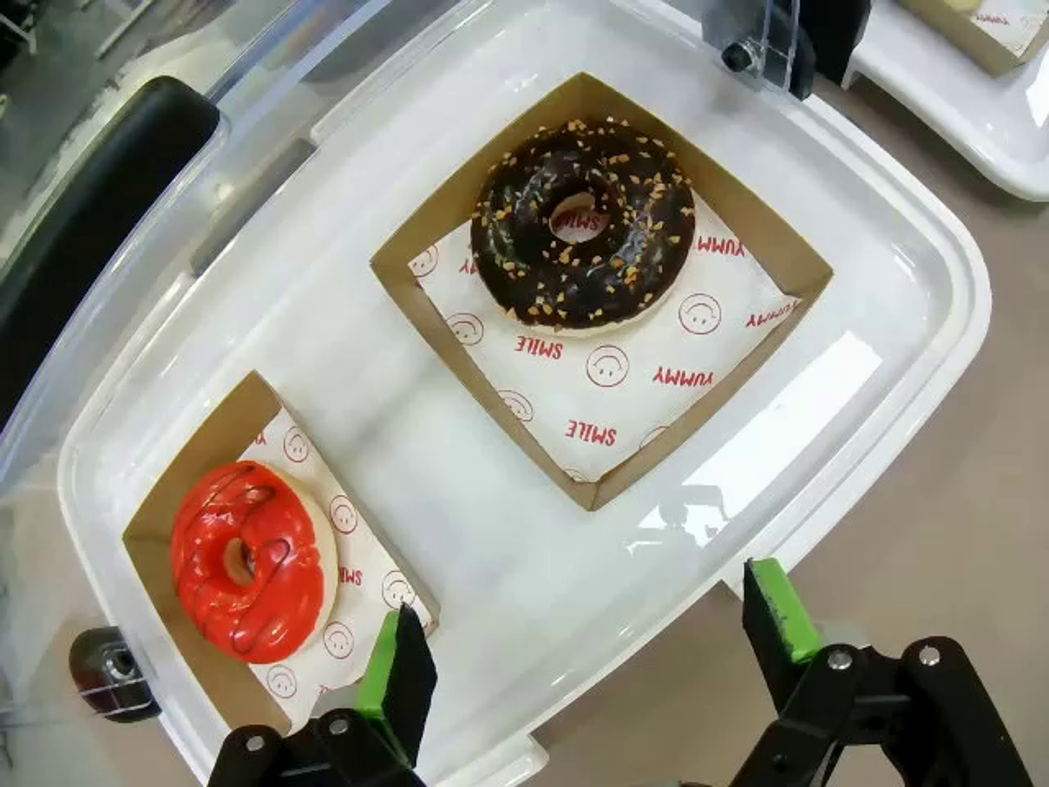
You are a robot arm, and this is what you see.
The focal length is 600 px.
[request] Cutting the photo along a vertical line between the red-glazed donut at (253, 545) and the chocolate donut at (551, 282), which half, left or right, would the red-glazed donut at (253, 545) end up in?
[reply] left
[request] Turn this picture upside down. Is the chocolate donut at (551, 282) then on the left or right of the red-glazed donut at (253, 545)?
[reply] left
